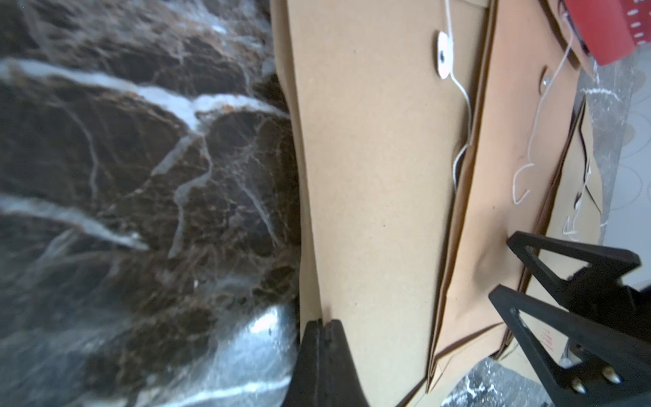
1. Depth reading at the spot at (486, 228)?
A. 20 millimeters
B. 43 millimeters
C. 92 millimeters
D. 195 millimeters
D. 195 millimeters
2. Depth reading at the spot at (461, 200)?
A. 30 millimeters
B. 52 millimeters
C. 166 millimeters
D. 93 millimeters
C. 166 millimeters
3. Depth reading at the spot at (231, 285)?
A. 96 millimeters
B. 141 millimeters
A. 96 millimeters
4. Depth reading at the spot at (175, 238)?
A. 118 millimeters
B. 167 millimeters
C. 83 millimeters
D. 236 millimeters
C. 83 millimeters
